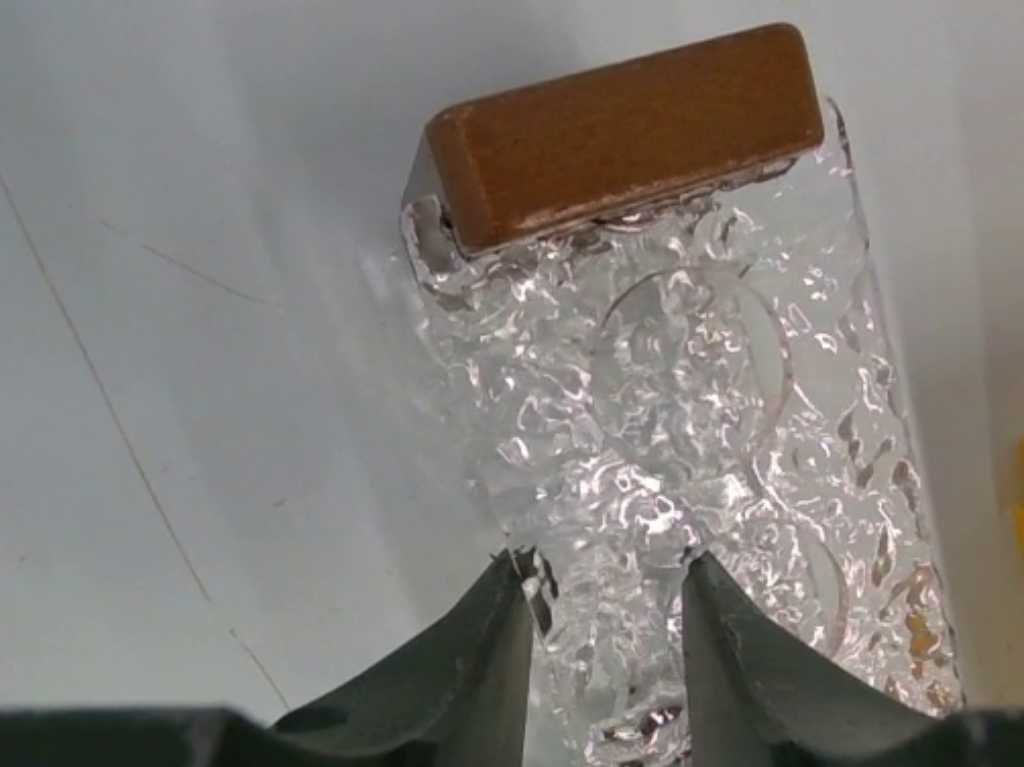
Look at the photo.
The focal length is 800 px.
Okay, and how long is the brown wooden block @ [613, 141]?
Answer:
2.2 inches
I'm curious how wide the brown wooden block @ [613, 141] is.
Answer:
0.8 inches
